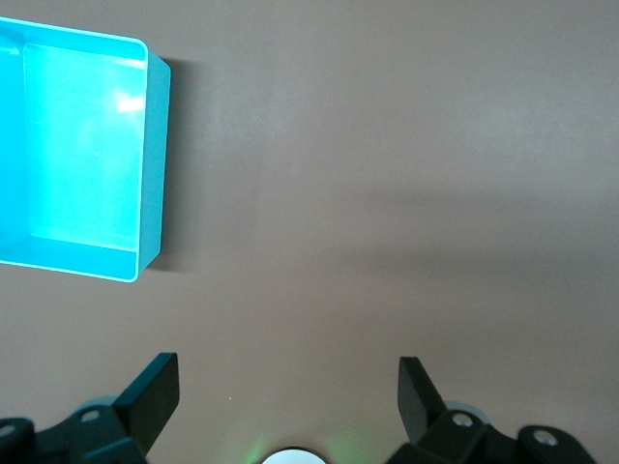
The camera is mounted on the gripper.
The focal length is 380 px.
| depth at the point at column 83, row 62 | 56.2 centimeters |
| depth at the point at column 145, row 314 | 64.9 centimeters |
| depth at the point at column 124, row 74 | 56.5 centimeters |
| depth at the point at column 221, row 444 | 70.3 centimeters |
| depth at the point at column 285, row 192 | 60.1 centimeters |
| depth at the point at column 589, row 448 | 69.4 centimeters |
